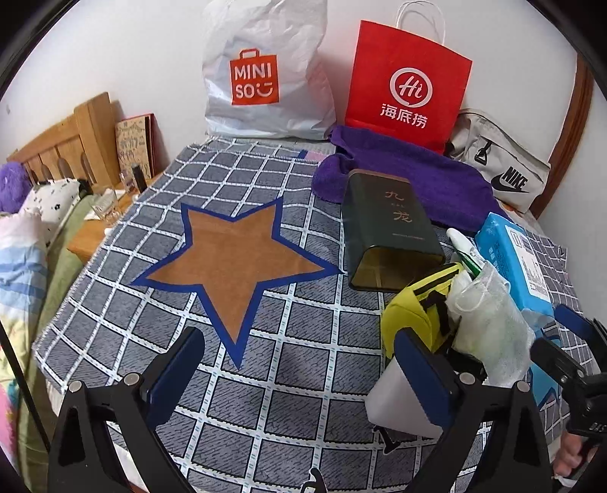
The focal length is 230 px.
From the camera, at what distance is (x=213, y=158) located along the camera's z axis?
13.14 inches

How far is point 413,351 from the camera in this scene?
88 mm

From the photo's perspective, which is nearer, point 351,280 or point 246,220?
point 351,280

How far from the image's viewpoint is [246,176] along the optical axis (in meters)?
0.314

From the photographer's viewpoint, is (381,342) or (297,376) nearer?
(297,376)

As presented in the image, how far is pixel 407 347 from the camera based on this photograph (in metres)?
0.094

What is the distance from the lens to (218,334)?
0.578 ft

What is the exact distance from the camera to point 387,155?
0.399 meters

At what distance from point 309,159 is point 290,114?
0.303 ft

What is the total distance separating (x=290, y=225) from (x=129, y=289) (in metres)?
0.182

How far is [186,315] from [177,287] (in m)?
0.031

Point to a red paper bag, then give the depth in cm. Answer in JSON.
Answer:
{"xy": [408, 87], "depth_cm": 31.0}

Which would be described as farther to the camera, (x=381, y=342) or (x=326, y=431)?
(x=381, y=342)

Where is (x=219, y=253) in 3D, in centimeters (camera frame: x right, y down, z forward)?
(-8.1, -1.0, 22.5)

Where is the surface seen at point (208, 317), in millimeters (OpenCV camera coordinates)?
(-78, 46, 183)

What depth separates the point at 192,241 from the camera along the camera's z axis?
23.0 centimetres

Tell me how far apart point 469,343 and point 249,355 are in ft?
0.577

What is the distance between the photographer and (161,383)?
0.065m
